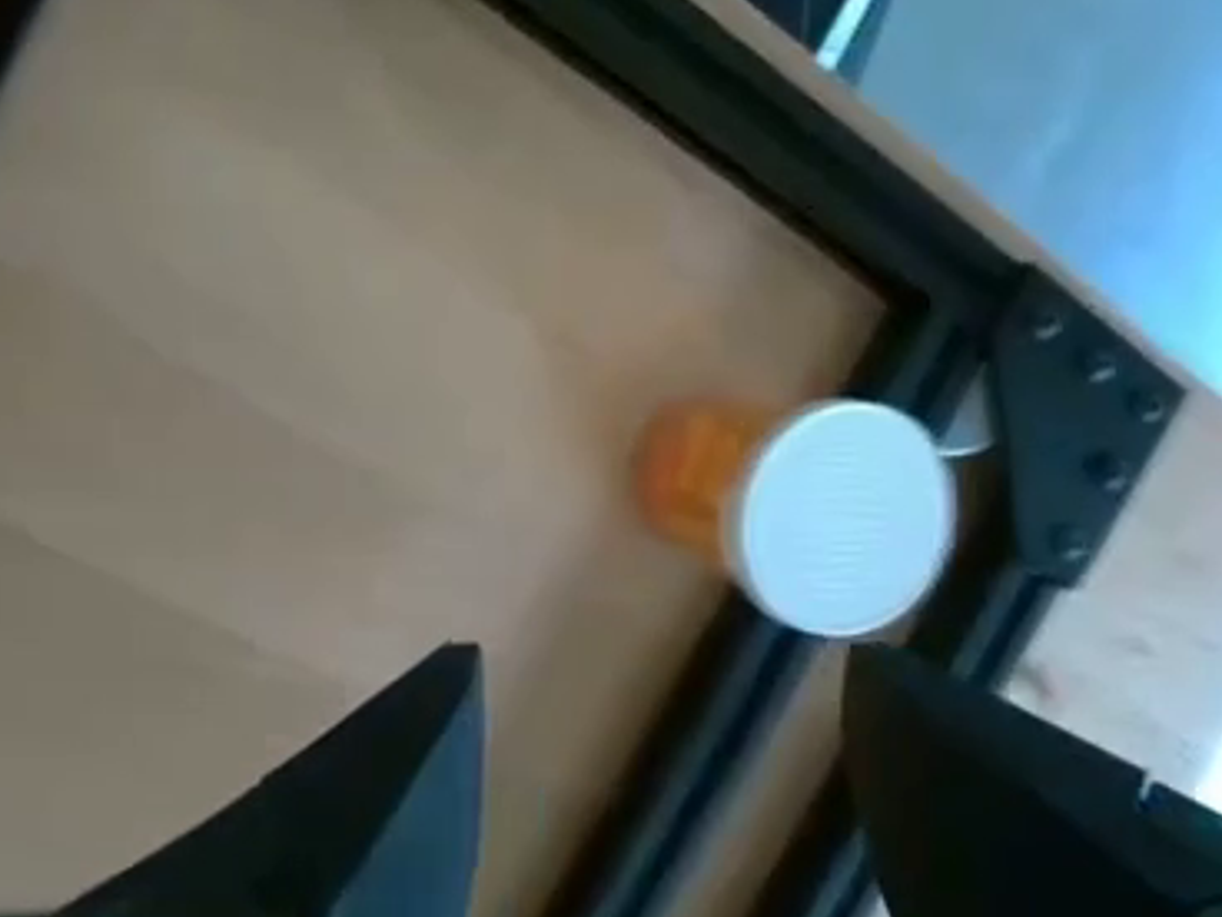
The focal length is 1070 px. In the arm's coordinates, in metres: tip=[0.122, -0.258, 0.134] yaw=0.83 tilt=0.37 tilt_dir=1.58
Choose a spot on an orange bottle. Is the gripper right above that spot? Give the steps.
Orange bottle: at (805, 509)
Spot straight below the gripper: (420, 542)
Offset right in the image: about 0.061 m
Offset up in the image: about 0.011 m
Image right, in the arm's axes = (cos(yaw), sin(yaw)) = (cos(0.83), sin(0.83)) = (0.675, 0.738)
Image up, in the arm's axes = (-sin(yaw), cos(yaw)) = (-0.738, 0.675)
Move = offset right * image right + offset up * image up = 0.061 * (0.675, 0.738) + 0.011 * (-0.738, 0.675) = (0.033, 0.052) m
New position = tip + move = (0.122, -0.258) + (0.033, 0.052) = (0.155, -0.206) m
Distance to move = sqrt(0.033^2 + 0.052^2) = 0.062 m
Lined up (within 0.02 m)? 0.062 >= 0.02, so no
